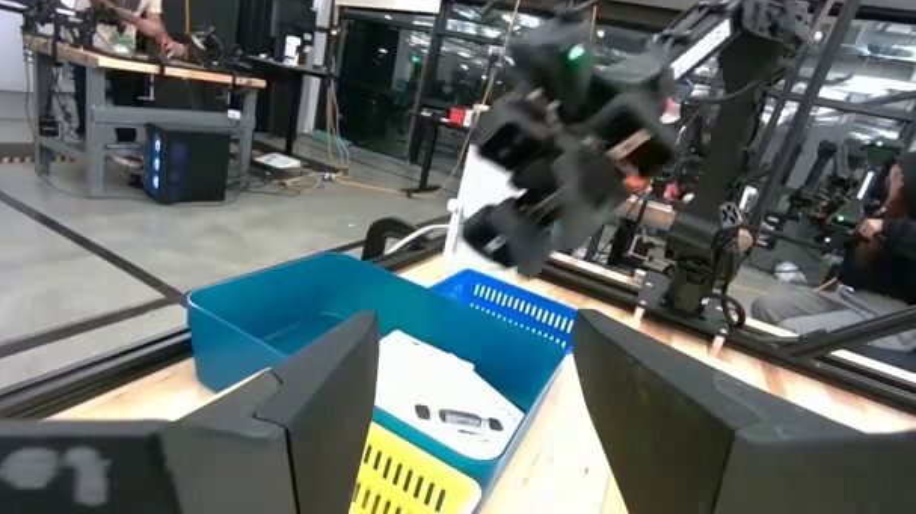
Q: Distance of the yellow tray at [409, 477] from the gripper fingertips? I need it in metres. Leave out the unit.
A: 0.20
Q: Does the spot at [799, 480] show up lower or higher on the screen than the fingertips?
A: lower
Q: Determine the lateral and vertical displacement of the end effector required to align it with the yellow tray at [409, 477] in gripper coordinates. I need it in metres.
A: 0.03 left, 0.16 down
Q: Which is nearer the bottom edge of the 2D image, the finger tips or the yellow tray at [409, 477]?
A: the yellow tray at [409, 477]
